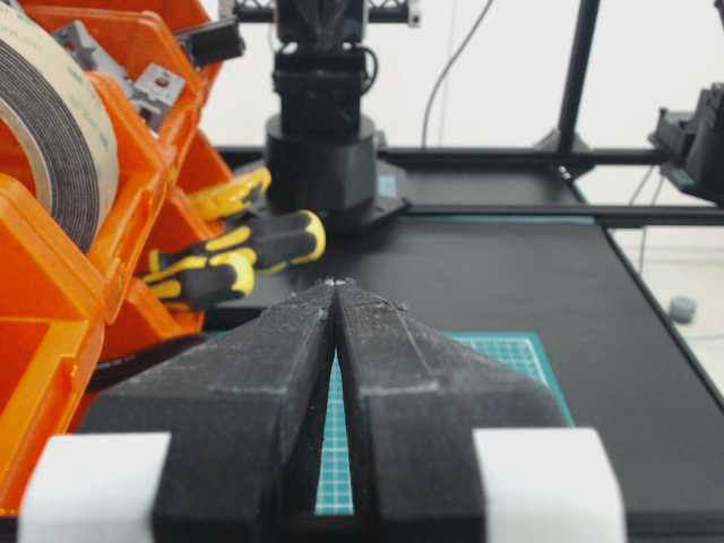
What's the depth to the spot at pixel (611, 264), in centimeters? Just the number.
74.5

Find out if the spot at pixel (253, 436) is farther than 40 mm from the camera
Yes

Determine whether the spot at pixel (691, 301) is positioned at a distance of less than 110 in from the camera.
Yes

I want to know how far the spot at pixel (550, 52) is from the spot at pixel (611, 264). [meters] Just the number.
1.279

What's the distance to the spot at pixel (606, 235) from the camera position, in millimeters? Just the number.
800

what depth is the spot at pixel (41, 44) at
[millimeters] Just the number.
231

